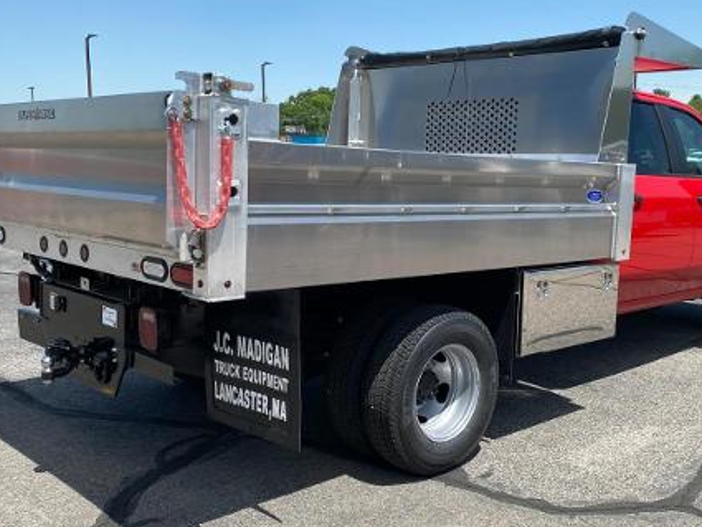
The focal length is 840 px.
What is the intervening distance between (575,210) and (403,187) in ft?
4.42

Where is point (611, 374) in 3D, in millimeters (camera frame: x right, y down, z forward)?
(1917, 813, 6096)

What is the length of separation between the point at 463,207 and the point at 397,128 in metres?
2.49

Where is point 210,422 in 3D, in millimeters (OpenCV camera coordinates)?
(-815, 924, 4976)

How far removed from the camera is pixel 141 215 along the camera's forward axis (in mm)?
3313

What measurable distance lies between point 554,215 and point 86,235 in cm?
234

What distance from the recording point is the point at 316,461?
4.35 metres

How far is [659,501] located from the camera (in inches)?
152

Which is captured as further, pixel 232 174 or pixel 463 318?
pixel 463 318

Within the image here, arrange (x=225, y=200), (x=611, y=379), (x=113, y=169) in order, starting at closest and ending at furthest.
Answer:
(x=225, y=200) → (x=113, y=169) → (x=611, y=379)

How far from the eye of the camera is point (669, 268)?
579 cm

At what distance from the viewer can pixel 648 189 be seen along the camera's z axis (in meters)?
5.40

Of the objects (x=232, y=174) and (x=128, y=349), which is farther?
(x=128, y=349)

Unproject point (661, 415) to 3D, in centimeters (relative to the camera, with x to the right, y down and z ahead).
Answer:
(194, 95, 517)

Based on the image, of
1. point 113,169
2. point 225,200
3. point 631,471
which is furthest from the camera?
point 631,471

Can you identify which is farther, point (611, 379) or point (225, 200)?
point (611, 379)

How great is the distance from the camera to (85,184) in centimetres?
376

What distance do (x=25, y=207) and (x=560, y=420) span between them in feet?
10.6

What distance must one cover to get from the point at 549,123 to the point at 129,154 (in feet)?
9.48

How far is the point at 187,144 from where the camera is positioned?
3034mm

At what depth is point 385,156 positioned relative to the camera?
352 centimetres

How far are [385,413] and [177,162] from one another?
1521mm

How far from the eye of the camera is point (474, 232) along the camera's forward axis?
4.01 metres
